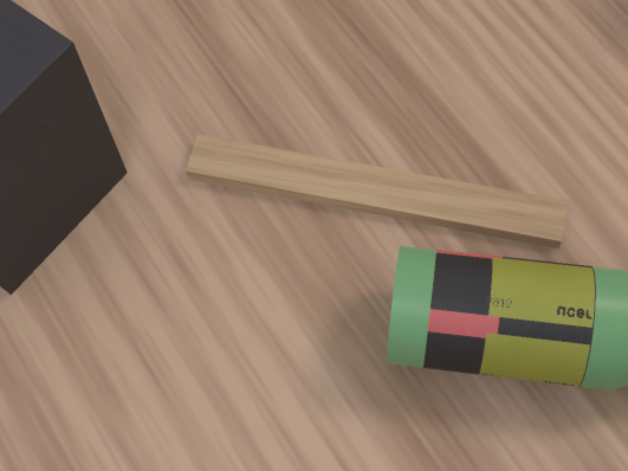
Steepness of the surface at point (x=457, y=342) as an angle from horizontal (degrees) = 52
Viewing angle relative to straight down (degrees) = 26
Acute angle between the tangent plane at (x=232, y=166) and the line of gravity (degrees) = 90
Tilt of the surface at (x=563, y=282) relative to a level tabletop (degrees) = 19
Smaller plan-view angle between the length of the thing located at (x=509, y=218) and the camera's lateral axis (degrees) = 13
